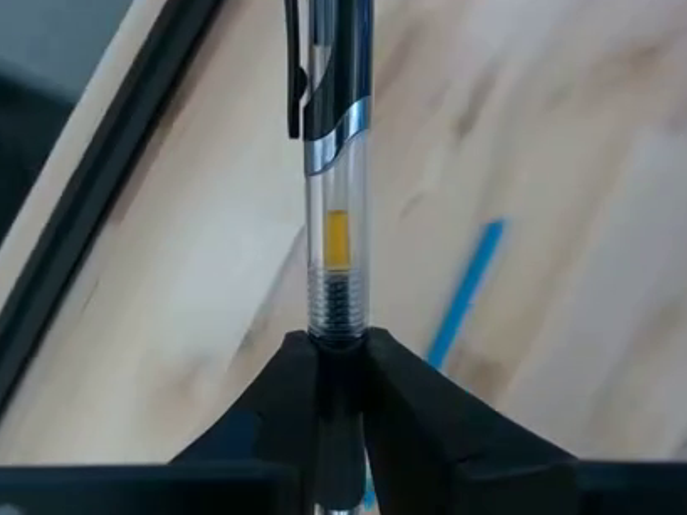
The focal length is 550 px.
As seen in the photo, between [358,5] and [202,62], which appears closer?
[358,5]

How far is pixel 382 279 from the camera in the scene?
0.936 ft

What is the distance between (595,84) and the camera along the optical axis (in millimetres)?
297

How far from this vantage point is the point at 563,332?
0.288m

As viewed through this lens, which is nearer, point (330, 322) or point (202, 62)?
point (330, 322)

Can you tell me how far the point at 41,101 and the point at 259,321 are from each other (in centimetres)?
43.8

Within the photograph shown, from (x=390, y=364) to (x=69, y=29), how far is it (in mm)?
1314

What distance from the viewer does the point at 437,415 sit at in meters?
0.072

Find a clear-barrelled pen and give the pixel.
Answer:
(330,173)

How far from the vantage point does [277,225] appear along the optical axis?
284 mm

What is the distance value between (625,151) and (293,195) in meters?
0.172

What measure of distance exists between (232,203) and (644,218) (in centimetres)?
21.1

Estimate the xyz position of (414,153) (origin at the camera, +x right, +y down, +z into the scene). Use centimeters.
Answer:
(3.6, -5.4, 29.0)

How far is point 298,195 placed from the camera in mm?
286

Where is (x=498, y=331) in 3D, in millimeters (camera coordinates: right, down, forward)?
(78, 38, 287)

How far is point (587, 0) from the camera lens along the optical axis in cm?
29.9

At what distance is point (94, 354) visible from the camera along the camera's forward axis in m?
0.275

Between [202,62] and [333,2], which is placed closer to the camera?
[333,2]
